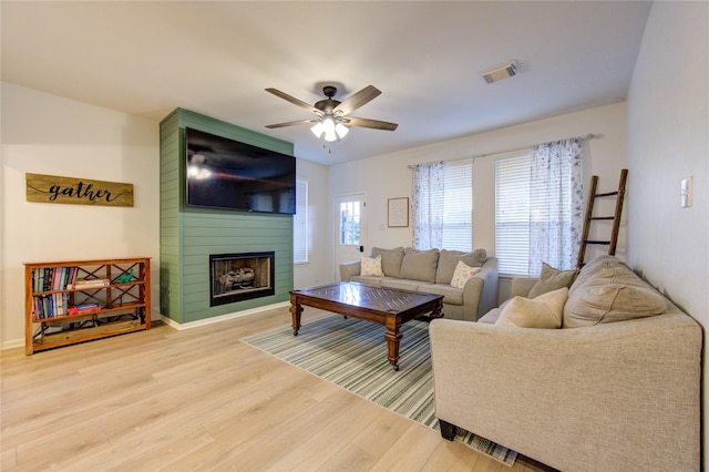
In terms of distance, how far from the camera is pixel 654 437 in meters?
1.16

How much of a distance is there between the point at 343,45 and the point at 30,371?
378cm

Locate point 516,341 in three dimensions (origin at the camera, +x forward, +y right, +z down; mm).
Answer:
(1416, 785, 512)

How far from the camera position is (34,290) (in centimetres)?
290

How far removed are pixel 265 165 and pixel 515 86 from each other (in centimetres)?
332

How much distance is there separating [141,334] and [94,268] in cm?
95

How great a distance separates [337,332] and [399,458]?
193cm

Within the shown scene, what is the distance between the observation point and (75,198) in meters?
3.33

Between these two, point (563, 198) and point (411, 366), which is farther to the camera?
point (563, 198)

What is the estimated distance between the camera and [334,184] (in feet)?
20.4

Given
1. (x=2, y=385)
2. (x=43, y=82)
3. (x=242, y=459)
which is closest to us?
(x=242, y=459)

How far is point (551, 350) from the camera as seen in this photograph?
133 cm

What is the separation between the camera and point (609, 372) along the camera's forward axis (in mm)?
1210

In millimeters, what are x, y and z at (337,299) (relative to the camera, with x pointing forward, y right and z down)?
(3018, -177, 657)

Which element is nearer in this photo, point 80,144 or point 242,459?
point 242,459

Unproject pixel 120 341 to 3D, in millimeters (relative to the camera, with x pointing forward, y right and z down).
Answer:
(3188, -2552, 1152)

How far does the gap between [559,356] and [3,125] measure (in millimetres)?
4995

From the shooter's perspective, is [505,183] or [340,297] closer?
[340,297]

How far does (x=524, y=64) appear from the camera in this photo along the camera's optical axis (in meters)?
2.57

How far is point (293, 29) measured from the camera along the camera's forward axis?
214cm

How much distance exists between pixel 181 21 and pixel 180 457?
9.10ft

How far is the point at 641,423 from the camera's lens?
1.18 meters

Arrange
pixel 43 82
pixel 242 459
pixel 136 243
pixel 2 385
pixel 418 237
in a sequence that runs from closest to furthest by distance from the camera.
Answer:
pixel 242 459
pixel 2 385
pixel 43 82
pixel 136 243
pixel 418 237
